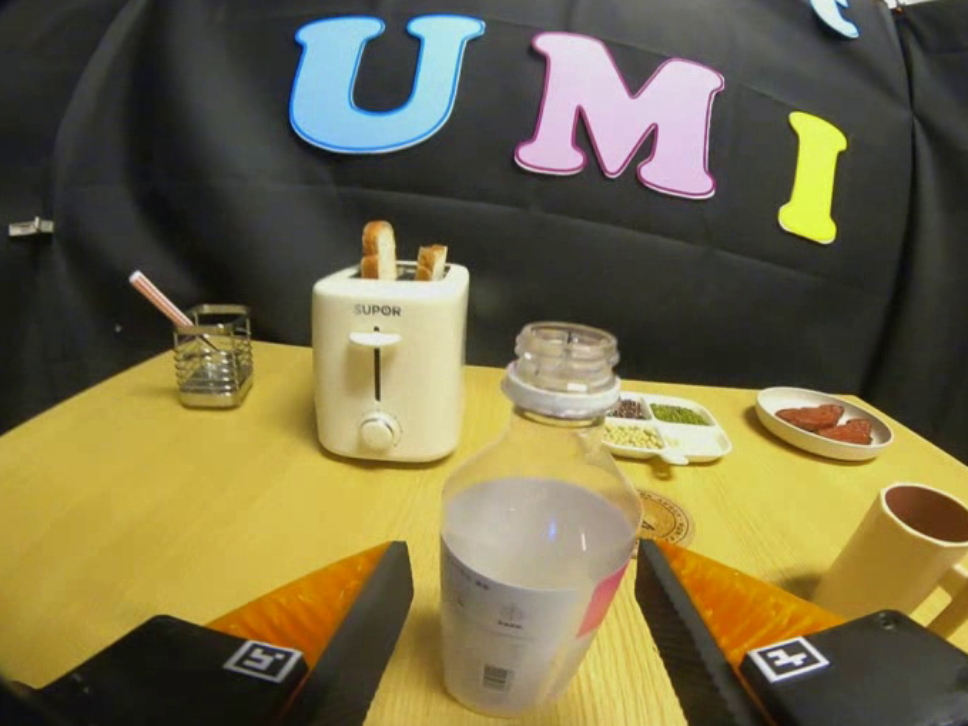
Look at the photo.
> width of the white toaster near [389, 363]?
11.7 centimetres
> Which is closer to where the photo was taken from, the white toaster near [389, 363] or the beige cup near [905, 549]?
The beige cup
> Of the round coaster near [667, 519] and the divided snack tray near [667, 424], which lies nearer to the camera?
The round coaster
